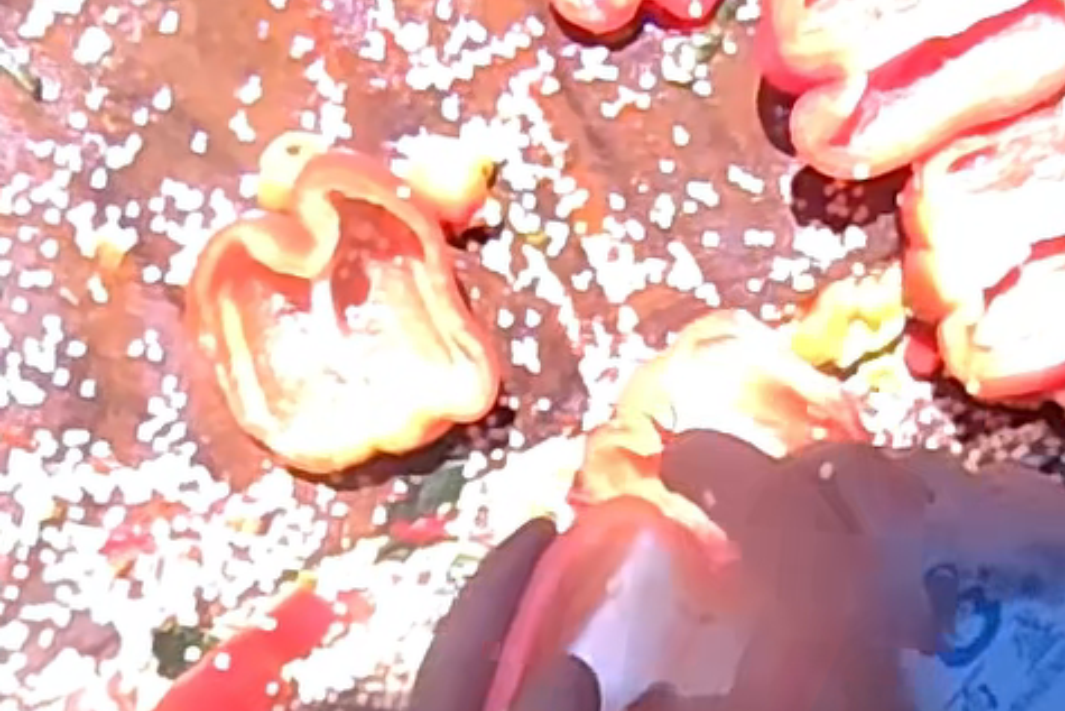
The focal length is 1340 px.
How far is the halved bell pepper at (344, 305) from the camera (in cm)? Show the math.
Endpoints: (308, 135), (308, 475)
Real span ~ 11.0 cm
Span in pixels = 475 - 135 = 340 px
Distance from the camera = focal length * real span / span in pixels = 1340 * 11.0 / 340 = 43.4 cm
